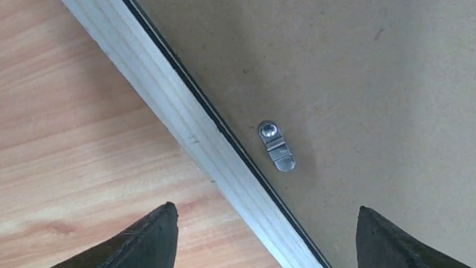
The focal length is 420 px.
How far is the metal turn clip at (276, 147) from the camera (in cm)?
17.2
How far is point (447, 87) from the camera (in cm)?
16.0
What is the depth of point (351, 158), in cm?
17.2
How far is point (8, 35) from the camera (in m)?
0.142
